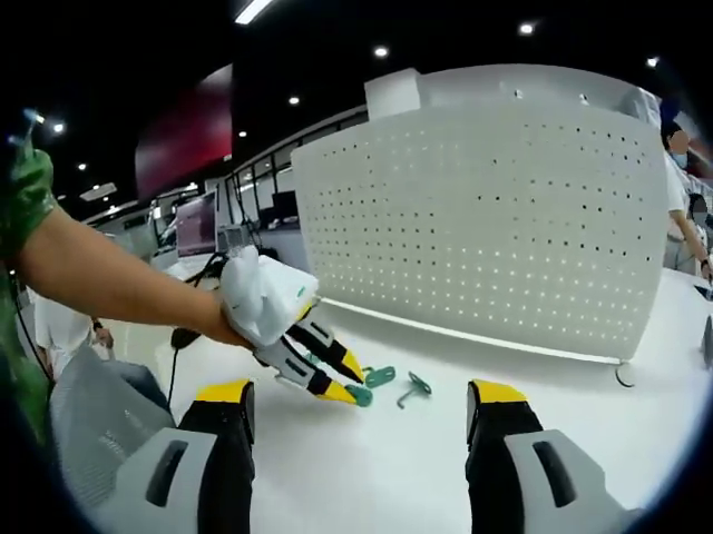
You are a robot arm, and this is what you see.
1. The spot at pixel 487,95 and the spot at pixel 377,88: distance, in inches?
Estimated: 52.6 in.
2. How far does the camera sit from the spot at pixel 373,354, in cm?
Maybe 36.5 cm.
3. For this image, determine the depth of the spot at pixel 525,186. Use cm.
About 23.4 cm from the camera.
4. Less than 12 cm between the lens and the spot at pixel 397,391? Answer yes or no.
no
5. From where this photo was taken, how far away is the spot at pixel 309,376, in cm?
22.4 cm, roughly.
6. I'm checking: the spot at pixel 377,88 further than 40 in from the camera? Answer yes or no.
yes
